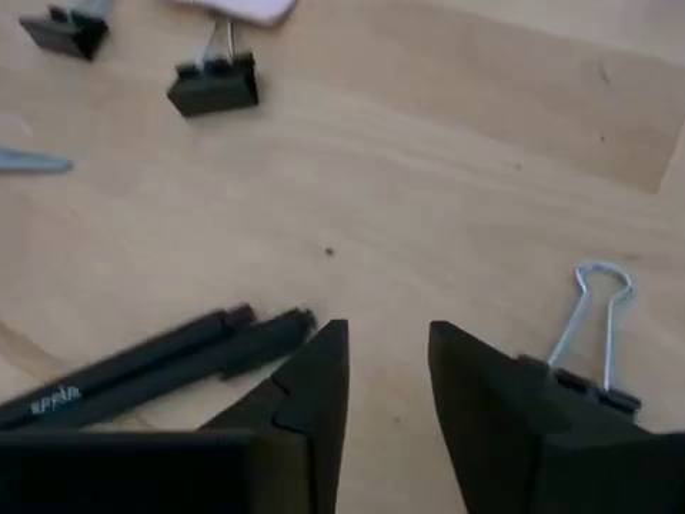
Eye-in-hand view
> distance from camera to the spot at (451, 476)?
13.9 centimeters
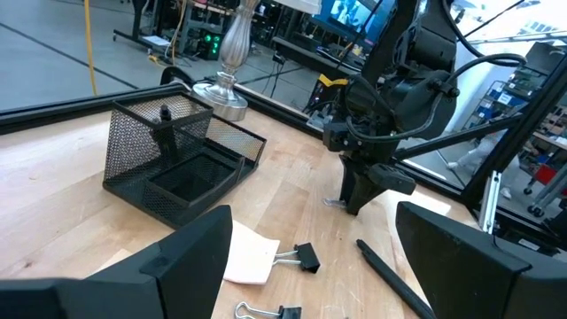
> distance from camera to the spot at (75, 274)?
21.8 centimeters
